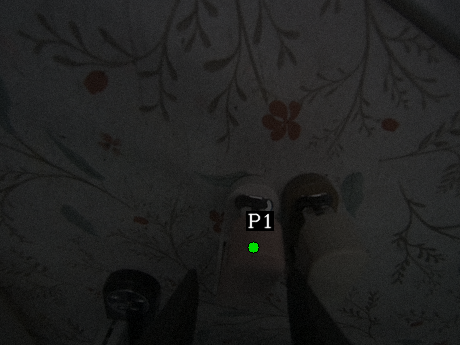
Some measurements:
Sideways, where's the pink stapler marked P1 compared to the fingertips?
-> right 0.5 cm
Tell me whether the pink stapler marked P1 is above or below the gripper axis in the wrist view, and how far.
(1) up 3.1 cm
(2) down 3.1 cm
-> 1
